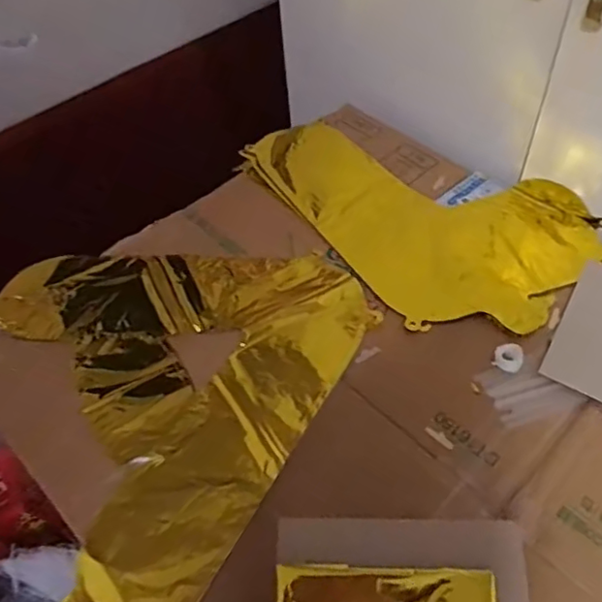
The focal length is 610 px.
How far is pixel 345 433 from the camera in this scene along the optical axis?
53.9 centimetres

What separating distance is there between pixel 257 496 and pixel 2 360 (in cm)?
31.2

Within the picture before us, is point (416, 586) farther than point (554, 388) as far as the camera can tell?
No

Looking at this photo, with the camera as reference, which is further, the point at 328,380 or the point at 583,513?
the point at 328,380

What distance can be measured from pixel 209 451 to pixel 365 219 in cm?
31.9

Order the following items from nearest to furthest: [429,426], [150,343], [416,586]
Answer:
1. [416,586]
2. [429,426]
3. [150,343]

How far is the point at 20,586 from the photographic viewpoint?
3.200 ft

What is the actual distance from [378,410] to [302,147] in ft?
1.337

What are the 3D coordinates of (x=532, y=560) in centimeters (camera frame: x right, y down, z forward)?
(18.0, 20.2, 47.1)

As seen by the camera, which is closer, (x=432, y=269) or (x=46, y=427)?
(x=46, y=427)

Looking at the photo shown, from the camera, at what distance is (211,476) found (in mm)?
532

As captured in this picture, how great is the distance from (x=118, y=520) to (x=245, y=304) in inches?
9.20

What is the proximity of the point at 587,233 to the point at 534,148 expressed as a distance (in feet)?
0.367

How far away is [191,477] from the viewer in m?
0.532

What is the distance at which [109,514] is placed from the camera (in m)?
0.518

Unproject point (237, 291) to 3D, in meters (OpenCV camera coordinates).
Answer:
(-0.066, -0.010, 0.646)

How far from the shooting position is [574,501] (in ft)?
1.628

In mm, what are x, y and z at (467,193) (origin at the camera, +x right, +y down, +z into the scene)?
(202, -130, 726)

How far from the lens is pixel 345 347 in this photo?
0.592 metres

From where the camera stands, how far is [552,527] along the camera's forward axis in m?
0.486

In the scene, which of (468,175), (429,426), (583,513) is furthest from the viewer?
(468,175)

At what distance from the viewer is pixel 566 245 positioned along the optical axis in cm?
66.3

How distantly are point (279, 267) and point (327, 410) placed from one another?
0.184m
